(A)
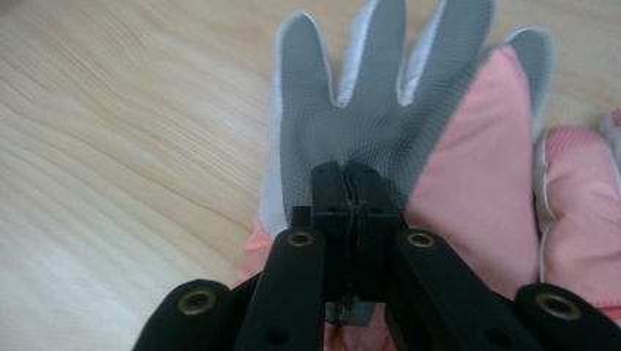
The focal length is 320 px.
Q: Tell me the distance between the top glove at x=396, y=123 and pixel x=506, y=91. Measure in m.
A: Roughly 0.043 metres in a straight line.
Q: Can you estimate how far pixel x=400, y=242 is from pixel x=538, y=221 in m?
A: Looks like 0.074 metres.
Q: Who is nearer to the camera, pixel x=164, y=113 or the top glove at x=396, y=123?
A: Looks like the top glove at x=396, y=123.
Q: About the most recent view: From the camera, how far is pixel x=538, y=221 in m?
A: About 0.112 metres.
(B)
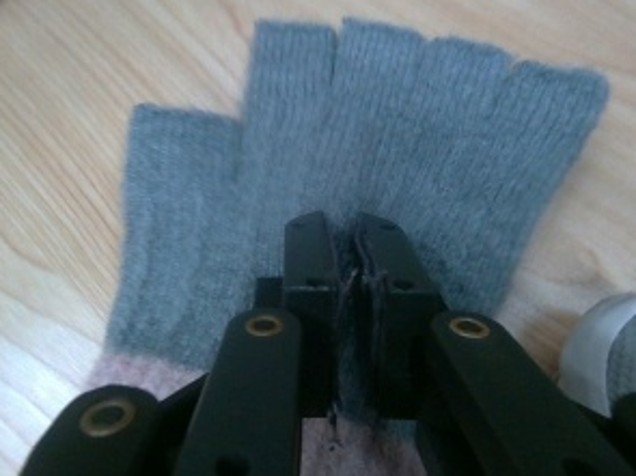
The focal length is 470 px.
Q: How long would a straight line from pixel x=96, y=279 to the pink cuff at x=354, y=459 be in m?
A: My estimate is 0.079 metres.
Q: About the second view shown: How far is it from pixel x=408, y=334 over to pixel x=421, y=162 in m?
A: Around 0.043 metres.
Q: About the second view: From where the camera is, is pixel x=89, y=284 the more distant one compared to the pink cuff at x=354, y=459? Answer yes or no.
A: yes
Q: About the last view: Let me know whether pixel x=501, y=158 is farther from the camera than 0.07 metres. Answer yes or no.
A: yes
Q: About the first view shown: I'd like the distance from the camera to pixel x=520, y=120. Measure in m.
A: I'd estimate 0.121 metres.
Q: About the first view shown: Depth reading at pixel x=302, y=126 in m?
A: About 0.123 metres.
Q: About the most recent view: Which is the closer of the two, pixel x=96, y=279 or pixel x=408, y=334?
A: The nearer one is pixel x=408, y=334.
